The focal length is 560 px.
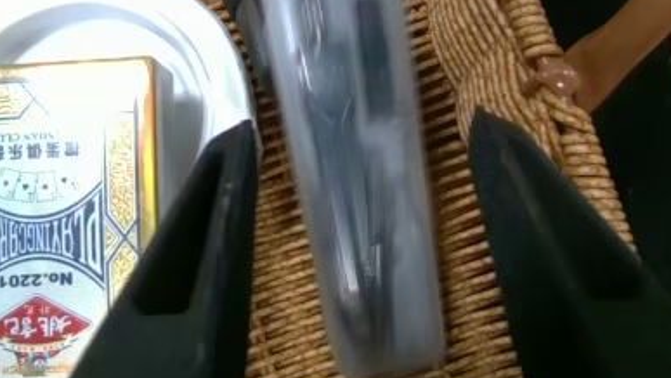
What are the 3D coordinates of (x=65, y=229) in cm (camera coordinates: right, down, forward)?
(-6.8, 1.0, 13.9)

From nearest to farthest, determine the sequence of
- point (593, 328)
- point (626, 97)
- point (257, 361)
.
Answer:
point (593, 328) → point (257, 361) → point (626, 97)

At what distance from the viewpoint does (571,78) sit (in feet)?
0.46

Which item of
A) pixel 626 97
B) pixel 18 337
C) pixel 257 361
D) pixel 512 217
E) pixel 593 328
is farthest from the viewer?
pixel 626 97

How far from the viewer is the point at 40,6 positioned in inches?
6.42

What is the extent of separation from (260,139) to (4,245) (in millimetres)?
87

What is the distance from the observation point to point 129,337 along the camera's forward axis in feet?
0.24

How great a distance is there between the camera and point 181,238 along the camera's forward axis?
0.09 m

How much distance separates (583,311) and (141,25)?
0.479 feet

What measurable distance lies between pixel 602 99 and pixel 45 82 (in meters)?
0.14

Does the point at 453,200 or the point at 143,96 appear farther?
the point at 453,200

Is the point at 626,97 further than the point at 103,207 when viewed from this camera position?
Yes

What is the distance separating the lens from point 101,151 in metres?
0.14

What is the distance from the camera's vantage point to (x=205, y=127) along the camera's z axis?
6.30 inches

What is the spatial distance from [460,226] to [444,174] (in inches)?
0.75

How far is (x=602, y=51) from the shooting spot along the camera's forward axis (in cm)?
12.7

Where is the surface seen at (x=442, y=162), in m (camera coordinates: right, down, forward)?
(0.038, -0.010, 0.202)

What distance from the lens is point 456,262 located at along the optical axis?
19.8cm

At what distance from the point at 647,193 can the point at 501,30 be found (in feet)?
0.33

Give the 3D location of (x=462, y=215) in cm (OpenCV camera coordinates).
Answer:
(4.4, 0.9, 19.9)

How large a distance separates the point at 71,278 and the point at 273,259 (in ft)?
0.23

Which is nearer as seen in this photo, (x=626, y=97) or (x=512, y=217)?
(x=512, y=217)

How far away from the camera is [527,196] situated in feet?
0.31
